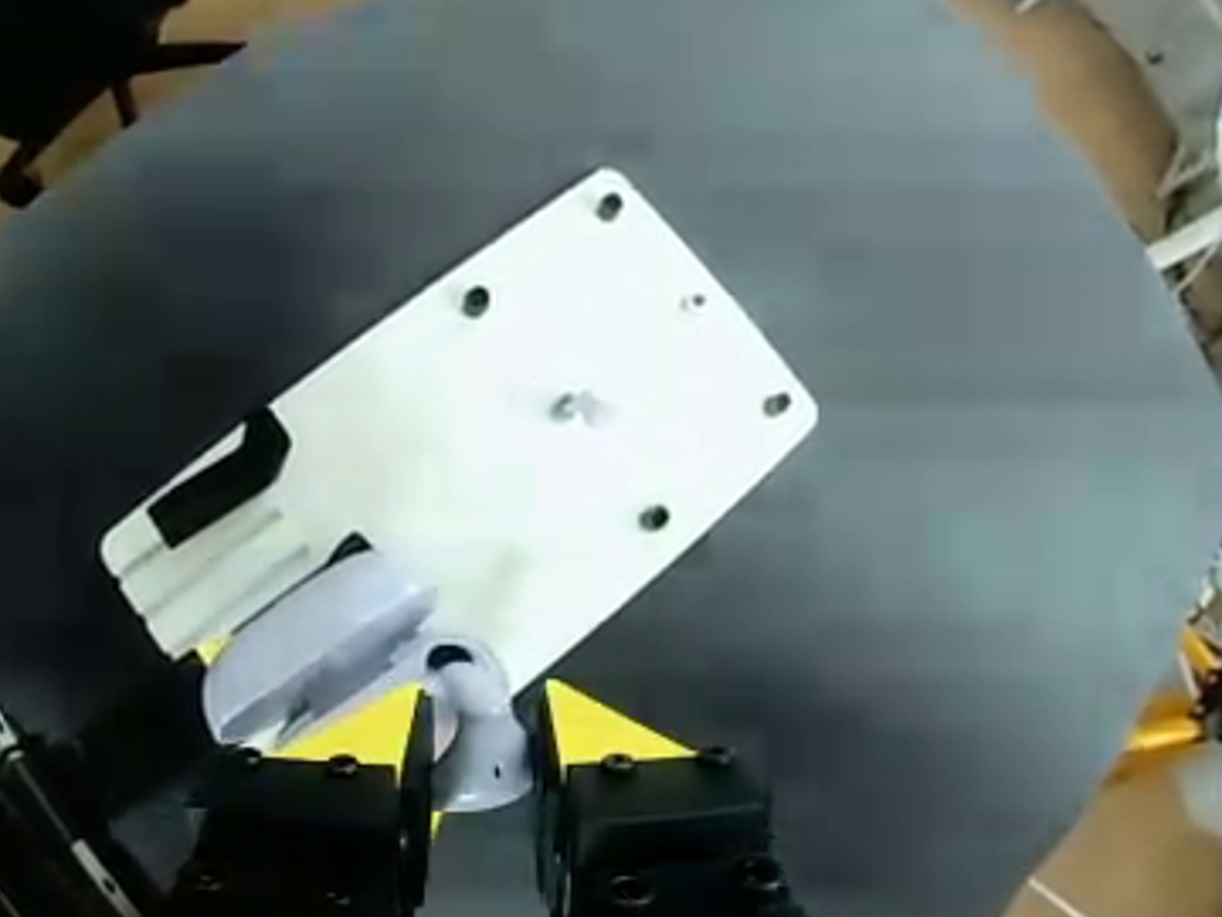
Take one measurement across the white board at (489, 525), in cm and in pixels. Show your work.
True size ≈ 15.9 cm
Edge pixels: (353, 341), (575, 641)
Size in pixels = √((575 - 353)² + (641 - 341)²) = 373 px
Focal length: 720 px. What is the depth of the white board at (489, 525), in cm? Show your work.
Distance from the camera = focal length × true size / size in pixels = 720 × 15.9 / 373 = 30.7 cm
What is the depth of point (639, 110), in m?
0.352
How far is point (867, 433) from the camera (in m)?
0.329
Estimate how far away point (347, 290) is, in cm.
31.7
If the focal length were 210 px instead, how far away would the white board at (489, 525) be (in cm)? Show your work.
Distance from the camera = focal length × true size / size in pixels = 210 × 15.9 / 373 = 9.0 cm
